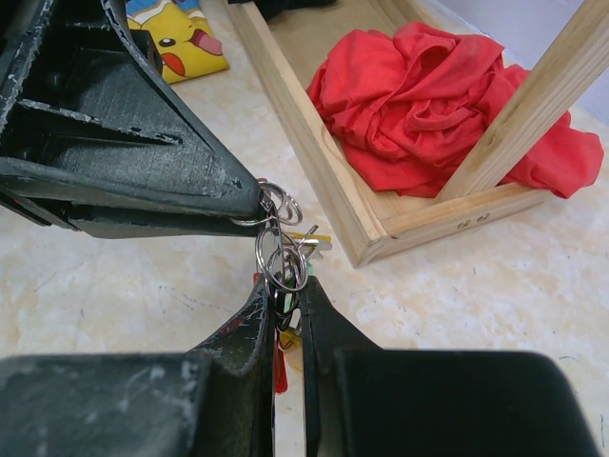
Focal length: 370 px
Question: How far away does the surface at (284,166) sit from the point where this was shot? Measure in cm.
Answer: The camera is separated from the surface at (284,166) by 38.3 cm.

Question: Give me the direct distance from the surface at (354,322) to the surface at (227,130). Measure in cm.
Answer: The straight-line distance between the surface at (354,322) and the surface at (227,130) is 23.7 cm.

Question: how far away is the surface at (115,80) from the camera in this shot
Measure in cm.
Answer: The depth of the surface at (115,80) is 13.3 cm.

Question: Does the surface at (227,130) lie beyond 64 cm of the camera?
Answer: No

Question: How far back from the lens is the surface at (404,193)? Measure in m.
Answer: In this image, the depth of the surface at (404,193) is roughly 0.375 m.

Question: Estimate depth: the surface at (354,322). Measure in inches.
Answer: From where the picture was taken, the surface at (354,322) is about 12.1 in away.

